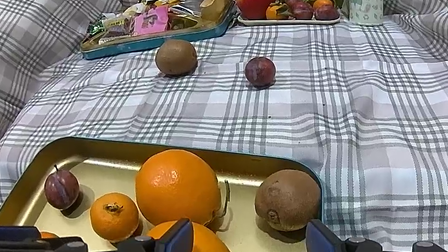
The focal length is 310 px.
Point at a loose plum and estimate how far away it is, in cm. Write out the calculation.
Position in the image: (260, 70)
Endpoints: (243, 72), (275, 72)
Apparent span = 275 − 243 = 32 px
Physical span ≈ 3.9 cm
Distance = focal length × physical span / apparent span = 310 × 3.9 / 32 = 37.8 cm
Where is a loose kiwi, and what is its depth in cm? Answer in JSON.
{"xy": [176, 57], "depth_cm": 40.6}
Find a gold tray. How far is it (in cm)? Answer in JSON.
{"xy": [107, 147], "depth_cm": 31.2}
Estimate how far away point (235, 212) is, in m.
0.27
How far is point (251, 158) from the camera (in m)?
0.28
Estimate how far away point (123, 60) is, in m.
0.51
